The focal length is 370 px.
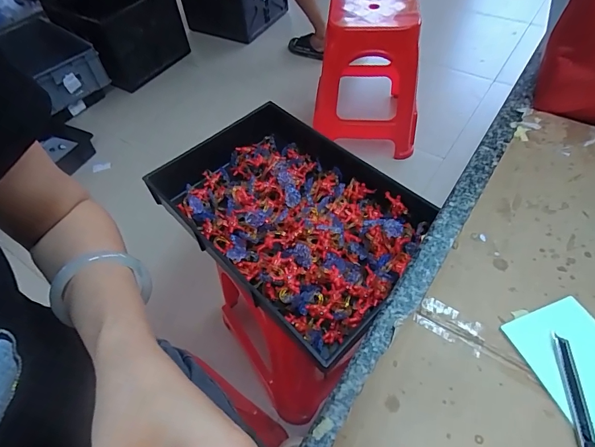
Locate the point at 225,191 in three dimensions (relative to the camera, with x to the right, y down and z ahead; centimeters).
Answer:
(-14.6, -6.5, 75.9)

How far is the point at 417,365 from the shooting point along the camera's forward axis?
1.016ft

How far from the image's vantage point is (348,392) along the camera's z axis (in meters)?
0.309

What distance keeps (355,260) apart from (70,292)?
1.440 feet

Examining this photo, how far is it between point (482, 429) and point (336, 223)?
37.8 cm

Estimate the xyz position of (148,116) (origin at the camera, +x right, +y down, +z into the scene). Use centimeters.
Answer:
(-83.0, -60.0, 209.4)

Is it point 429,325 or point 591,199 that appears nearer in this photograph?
point 429,325

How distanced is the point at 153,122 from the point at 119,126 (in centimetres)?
17.5

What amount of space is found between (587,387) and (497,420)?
0.240ft

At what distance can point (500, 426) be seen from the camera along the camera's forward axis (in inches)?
11.00

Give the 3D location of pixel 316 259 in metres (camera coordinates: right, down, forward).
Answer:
(0.030, 0.055, 0.581)

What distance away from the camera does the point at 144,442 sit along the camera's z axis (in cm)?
15.8

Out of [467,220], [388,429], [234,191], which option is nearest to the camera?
[388,429]

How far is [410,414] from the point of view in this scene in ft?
0.948

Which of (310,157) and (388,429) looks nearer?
(388,429)

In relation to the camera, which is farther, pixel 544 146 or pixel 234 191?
pixel 234 191

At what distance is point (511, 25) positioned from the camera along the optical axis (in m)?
2.356

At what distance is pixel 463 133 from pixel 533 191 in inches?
51.16

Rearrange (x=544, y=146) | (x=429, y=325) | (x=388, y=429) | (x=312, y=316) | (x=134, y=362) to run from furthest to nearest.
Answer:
(x=312, y=316), (x=544, y=146), (x=429, y=325), (x=388, y=429), (x=134, y=362)

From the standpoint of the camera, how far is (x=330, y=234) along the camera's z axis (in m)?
0.594

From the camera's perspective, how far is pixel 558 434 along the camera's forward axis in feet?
0.902

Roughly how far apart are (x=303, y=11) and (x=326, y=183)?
6.384 feet

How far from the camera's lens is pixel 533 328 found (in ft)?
1.028
